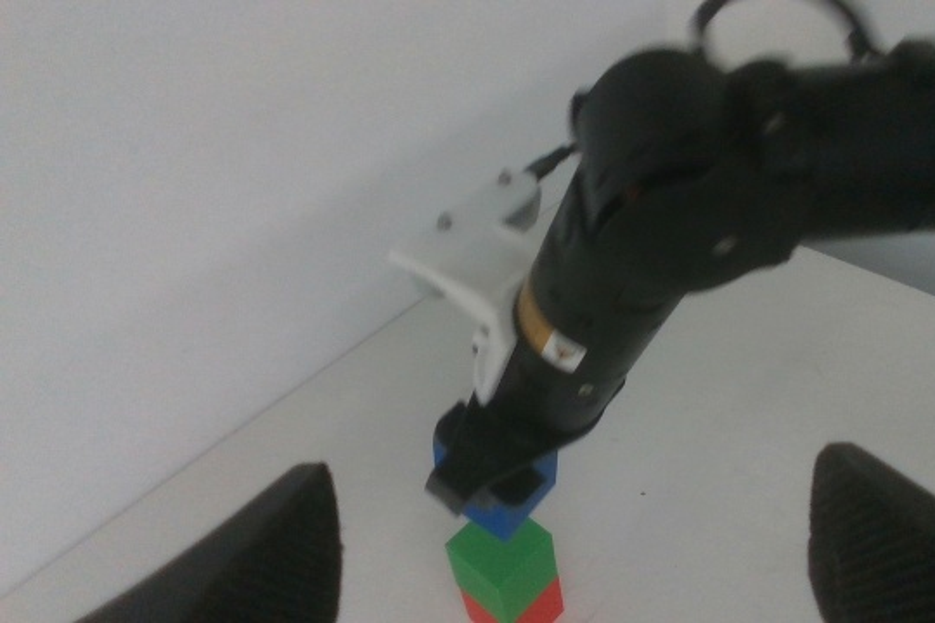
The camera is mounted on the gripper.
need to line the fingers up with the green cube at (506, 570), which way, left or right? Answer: Left
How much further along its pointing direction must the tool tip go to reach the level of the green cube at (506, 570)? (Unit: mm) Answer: 296mm
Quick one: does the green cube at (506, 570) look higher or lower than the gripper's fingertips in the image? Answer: Lower
